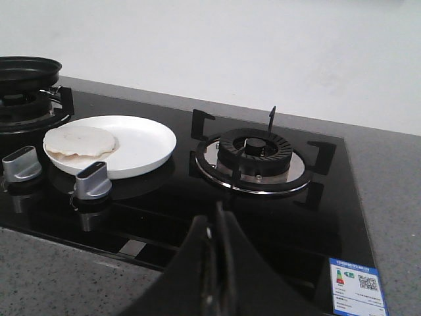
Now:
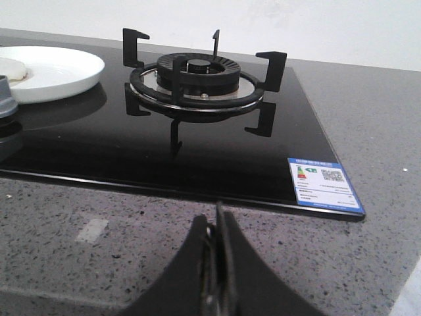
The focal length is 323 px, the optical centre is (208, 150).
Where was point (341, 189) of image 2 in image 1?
[374, 300]
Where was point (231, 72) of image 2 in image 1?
[283, 155]
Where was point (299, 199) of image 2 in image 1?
[335, 308]
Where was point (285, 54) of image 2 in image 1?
[334, 145]
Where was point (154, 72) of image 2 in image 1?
[216, 144]
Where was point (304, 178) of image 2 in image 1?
[342, 283]
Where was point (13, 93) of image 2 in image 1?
[108, 173]
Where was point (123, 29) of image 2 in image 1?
[194, 111]
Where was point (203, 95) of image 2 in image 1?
[257, 176]
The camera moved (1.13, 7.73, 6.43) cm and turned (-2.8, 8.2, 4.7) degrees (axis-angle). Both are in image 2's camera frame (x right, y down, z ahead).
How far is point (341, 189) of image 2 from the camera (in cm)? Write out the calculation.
In image 1: (374, 300)
Lens distortion: small
Corrected for the turn = (374, 300) rotated by (2.8, -8.2, -4.7) degrees = (327, 262)
Disparity in y = 262 − 189 = 73 px
Pixels from centre = 262 − 150 = 112 px
Depth = (focal length × move down − pixels from centre × move ahead) ÷ disparity = (323 × 7.73 − 112 × 6.43) ÷ 73 = (2496.79 − 720.16) ÷ 73 = 1776.63 ÷ 73 = 24.3 cm
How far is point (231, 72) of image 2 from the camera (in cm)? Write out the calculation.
In image 1: (283, 155)
Lens distortion: small
Corrected for the turn = (283, 155) rotated by (2.8, -8.2, -4.7) degrees = (235, 135)
Disparity in y = 135 − 72 = 63 px
Pixels from centre = 135 − 150 = -15 px
Depth = (focal length × move down − pixels from centre × move ahead) ÷ disparity = (323 × 7.73 − (-15) × 6.43) ÷ 63 = (2496.79 − (-96.45)) ÷ 63 = 2593.24 ÷ 63 = 41.2 cm
